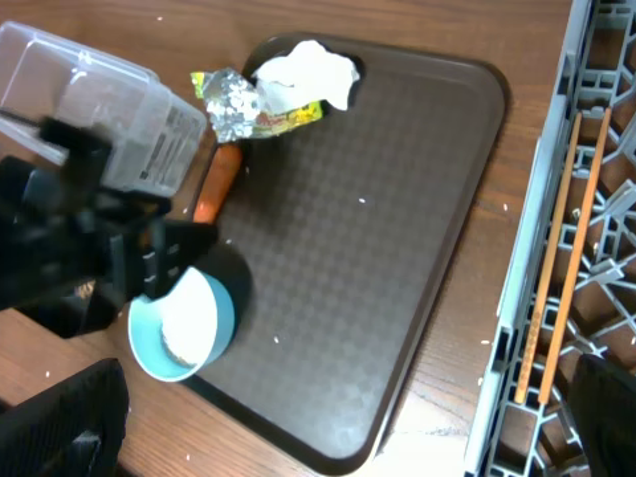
Checking the point at (428, 302) against the point at (129, 167), the one with less depth is the point at (428, 302).
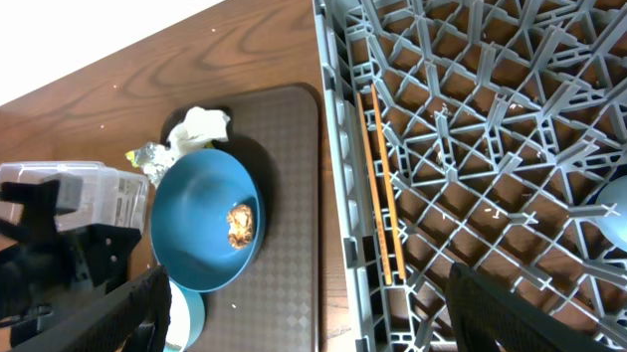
Checking the point at (513, 125) against the point at (274, 12), the one with less depth is the point at (513, 125).
